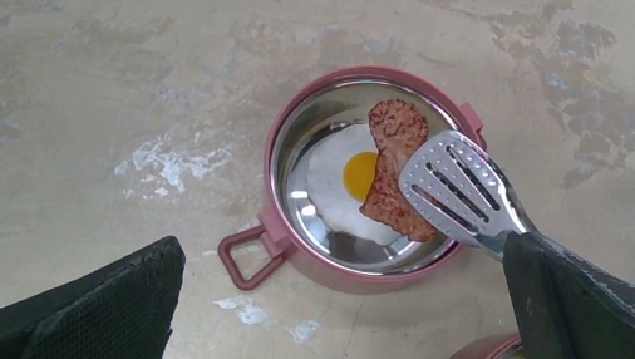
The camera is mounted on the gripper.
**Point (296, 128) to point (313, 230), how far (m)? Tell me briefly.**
approx 0.072 m

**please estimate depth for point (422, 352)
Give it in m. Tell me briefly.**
Maybe 0.370 m.

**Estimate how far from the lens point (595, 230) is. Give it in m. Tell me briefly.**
Roughly 0.411 m from the viewpoint.

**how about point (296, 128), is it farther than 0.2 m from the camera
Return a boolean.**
True

